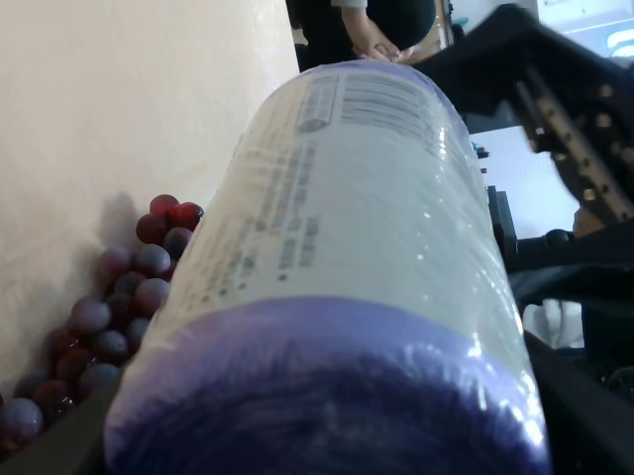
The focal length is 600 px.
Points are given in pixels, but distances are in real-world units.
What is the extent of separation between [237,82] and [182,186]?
0.16 m

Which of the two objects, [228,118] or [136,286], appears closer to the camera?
[136,286]

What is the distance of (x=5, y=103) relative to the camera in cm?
27.9

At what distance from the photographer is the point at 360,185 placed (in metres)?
0.09

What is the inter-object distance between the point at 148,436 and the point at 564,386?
0.05 m

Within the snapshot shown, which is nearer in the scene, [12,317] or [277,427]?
[277,427]

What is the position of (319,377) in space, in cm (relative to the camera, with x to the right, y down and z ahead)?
(0.0, 1.5, 6.7)

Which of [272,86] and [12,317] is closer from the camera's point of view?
[12,317]

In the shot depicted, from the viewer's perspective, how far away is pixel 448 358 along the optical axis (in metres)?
0.07

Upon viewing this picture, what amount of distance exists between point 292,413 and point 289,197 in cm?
3.5

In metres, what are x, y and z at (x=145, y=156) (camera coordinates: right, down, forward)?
(-0.111, -0.052, 0.386)

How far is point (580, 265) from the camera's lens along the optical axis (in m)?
0.19

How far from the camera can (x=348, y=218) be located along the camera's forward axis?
0.09 meters

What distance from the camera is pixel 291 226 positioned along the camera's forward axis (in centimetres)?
8.5

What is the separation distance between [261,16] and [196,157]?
0.26 metres

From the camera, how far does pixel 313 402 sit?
0.07 metres

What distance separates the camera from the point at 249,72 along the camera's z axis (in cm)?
58.6

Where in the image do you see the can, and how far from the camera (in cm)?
(347, 248), 8.0 cm
